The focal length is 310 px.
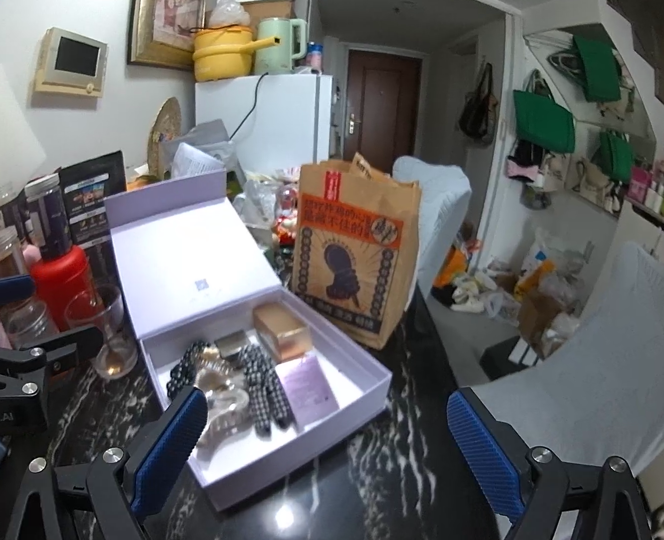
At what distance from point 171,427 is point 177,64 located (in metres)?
1.201

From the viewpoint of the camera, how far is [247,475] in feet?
0.697

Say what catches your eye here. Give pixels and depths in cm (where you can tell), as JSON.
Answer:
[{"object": "gold carton", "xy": [284, 334], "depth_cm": 35.7}, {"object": "purple card", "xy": [309, 391], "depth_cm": 31.2}, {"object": "printed paper bag", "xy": [359, 254], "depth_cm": 38.6}, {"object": "glass", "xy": [106, 329]}, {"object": "open lilac box", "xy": [374, 384]}]

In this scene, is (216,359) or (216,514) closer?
(216,514)

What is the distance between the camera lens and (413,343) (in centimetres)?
44.1

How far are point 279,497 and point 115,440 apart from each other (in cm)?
20.4

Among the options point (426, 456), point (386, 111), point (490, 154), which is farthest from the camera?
point (386, 111)

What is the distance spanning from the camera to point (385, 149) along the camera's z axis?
12.201 feet

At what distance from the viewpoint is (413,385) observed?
0.369 m

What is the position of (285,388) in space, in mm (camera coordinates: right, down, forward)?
(-50, 126, 310)

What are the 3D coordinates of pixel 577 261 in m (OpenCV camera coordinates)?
(1.640, -0.102, 1.590)

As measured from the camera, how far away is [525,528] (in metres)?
0.038

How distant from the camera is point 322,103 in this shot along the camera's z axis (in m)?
0.989

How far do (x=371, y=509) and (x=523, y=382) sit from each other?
25.42 inches

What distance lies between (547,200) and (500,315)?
87.7 centimetres

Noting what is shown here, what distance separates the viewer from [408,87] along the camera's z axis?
3.329m

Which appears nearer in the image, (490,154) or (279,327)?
(279,327)

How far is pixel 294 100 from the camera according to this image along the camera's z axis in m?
0.974
